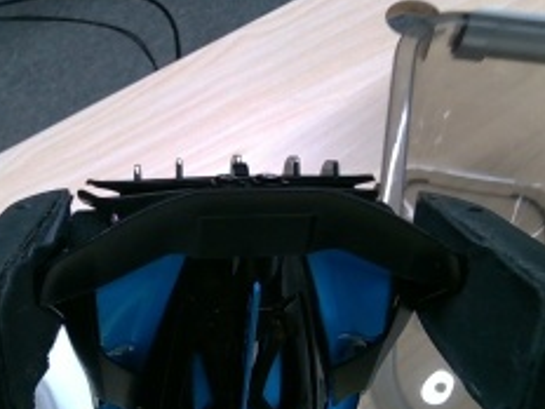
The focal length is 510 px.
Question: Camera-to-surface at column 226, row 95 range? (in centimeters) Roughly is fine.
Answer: 43

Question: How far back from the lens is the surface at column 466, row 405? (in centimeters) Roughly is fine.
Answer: 33

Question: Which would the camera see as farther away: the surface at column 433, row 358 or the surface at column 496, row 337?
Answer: surface at column 433, row 358

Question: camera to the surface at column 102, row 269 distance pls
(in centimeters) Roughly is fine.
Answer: 8

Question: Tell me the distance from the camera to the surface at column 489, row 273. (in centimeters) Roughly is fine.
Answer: 8

